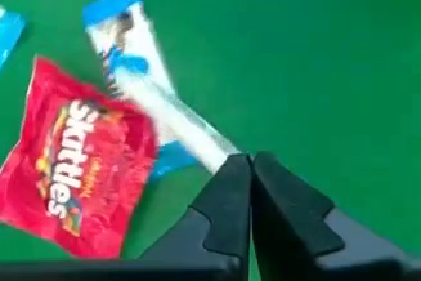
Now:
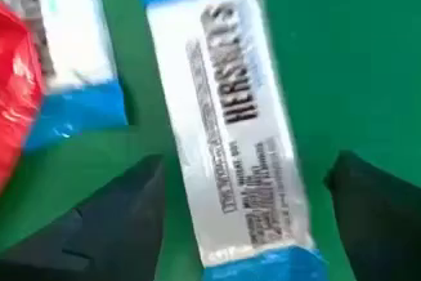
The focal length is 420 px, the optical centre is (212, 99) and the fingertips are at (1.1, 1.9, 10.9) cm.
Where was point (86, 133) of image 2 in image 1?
[179, 172]
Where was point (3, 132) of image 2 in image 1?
[135, 174]
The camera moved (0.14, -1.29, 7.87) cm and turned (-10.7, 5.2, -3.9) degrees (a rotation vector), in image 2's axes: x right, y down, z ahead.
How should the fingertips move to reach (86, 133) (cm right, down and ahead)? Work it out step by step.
Match in image 1: (179, 172)
Lens distortion: small
Corrected for the turn = (179, 172) rotated by (10.7, -5.2, 3.9) degrees = (139, 90)
Shift in x = 139 - 86 = 53 px
Pixels from centre = 139 - 212 = -73 px
Depth = (focal length × move right - pixels from centre × move ahead) / shift = (420 × 0.14 - (-73) × 7.87) / 53 = (58.8 - (-574.51)) / 53 = 633.31 / 53 = 11.9 cm
Right of the camera = (x - centre x) × depth / focal length = (86 - 212) × 11.9 / 420 = -3.6 cm
Down from the camera = (y - centre y) × depth / focal length = (133 - 99) × 11.9 / 420 = 1.0 cm
From the fingertips = (right, down, depth) - fingertips = (-3.6, 1.0, 11.9) - (1.1, 1.9, 10.9) = (-4.7, -0.9, 1.0) cm
Between the fingers? maybe
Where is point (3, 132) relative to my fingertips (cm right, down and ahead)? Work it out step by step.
Match in image 1: (135, 174)
Lens distortion: small
Corrected for the turn = (135, 174) rotated by (10.7, -5.2, 3.9) degrees = (94, 89)
Shift in x = 94 - 3 = 91 px
Pixels from centre = 94 - 212 = -118 px
Depth = (focal length × move right - pixels from centre × move ahead) / shift = (420 × 0.14 - (-118) × 7.87) / 91 = (58.8 - (-928.66)) / 91 = 987.46 / 91 = 10.9 cm
Right of the camera = (x - centre x) × depth / focal length = (3 - 212) × 10.9 / 420 = -5.4 cm
Down from the camera = (y - centre y) × depth / focal length = (132 - 99) × 10.9 / 420 = 0.9 cm
From the fingertips = (right, down, depth) - fingertips = (-5.4, 0.9, 10.9) - (1.1, 1.9, 10.9) = (-6.5, -1.0, 0.0) cm
Between the fingers? no
